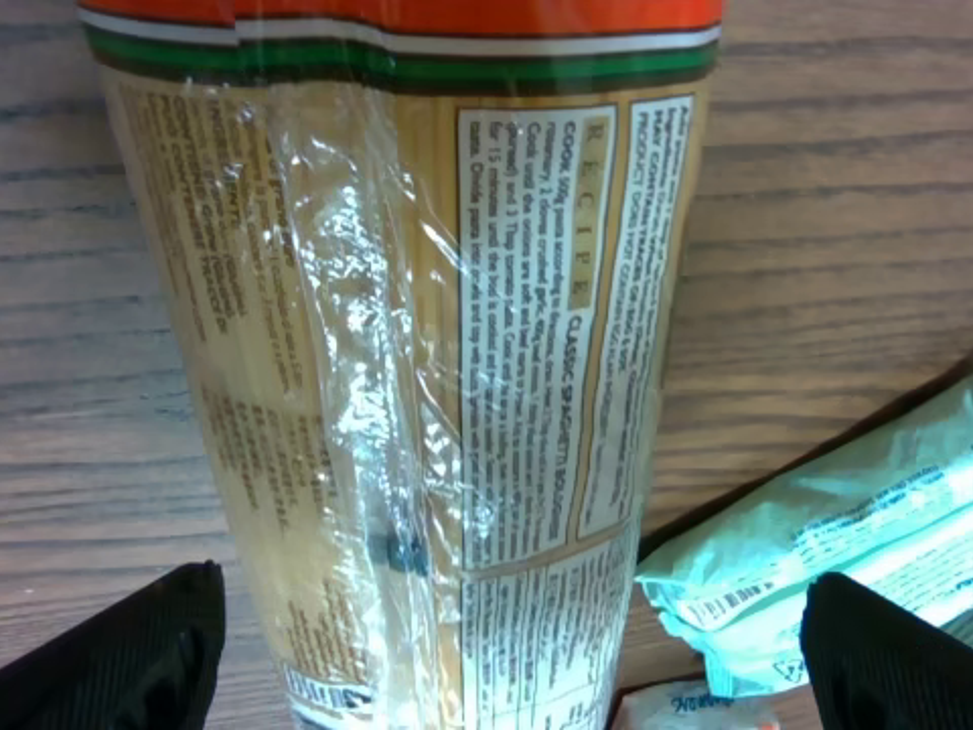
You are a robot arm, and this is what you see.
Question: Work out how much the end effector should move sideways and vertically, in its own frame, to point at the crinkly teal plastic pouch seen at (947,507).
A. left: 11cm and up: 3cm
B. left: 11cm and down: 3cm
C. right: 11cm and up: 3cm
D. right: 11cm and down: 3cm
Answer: D

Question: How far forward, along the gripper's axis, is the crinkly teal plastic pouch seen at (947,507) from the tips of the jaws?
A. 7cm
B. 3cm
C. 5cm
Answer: A

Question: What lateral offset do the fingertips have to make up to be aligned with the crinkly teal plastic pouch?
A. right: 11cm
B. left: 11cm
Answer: A

